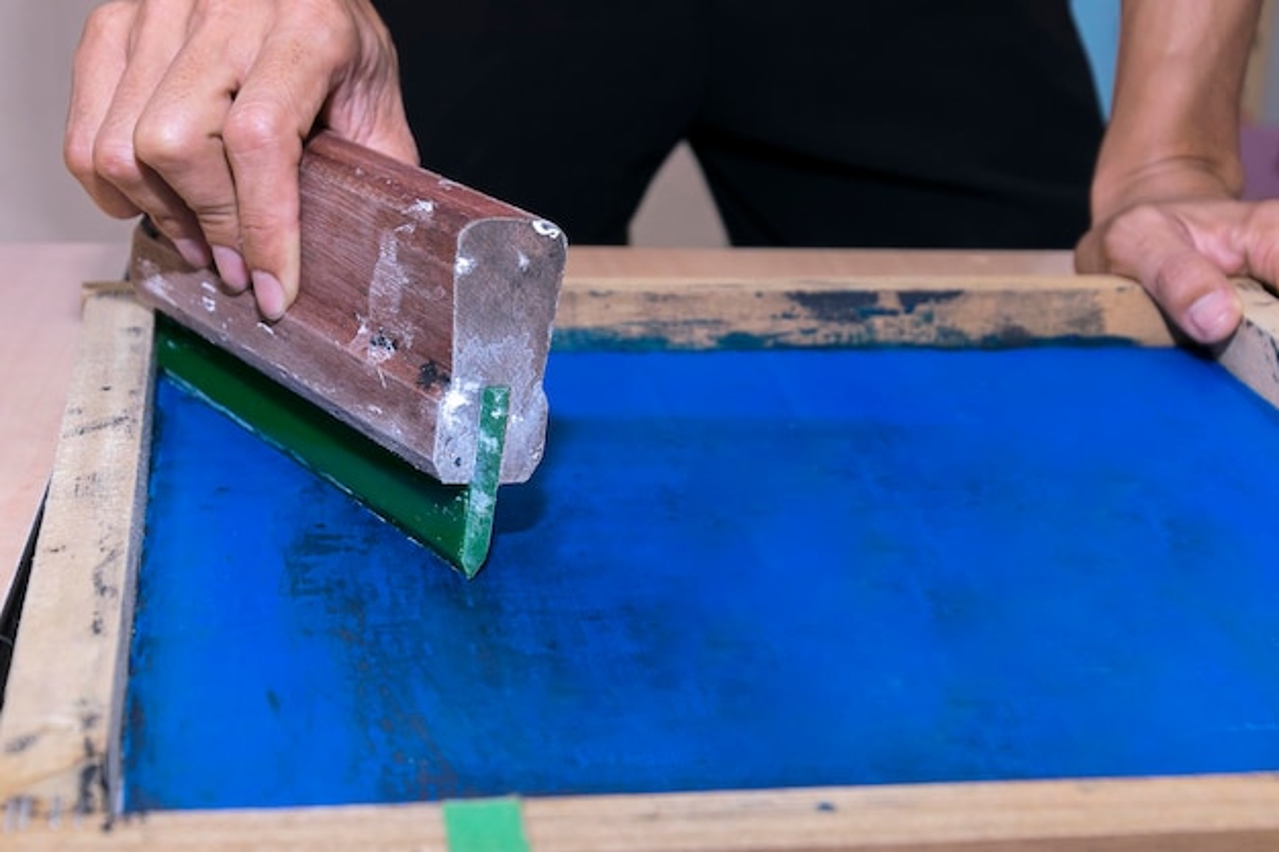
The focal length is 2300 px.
Prompt: Between the squeegee at [383, 342] and the green rubber squeegee blade at [352, 450], how far is it? Round it.
Response: My estimate is 6 centimetres.

Prompt: How far from the camera would you say the green rubber squeegee blade is? Round it.
Response: About 91 centimetres.

